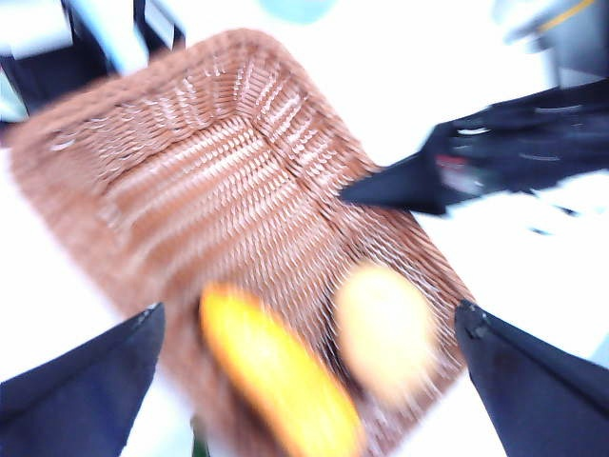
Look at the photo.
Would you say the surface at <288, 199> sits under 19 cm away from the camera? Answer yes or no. No.
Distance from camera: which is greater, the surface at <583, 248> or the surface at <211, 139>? The surface at <583, 248>.
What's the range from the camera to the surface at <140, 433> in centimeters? Approximately 8.1 cm.
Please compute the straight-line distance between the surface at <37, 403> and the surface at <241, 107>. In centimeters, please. Approximately 30.9 cm.
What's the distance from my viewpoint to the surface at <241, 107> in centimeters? Approximately 35.0 cm.
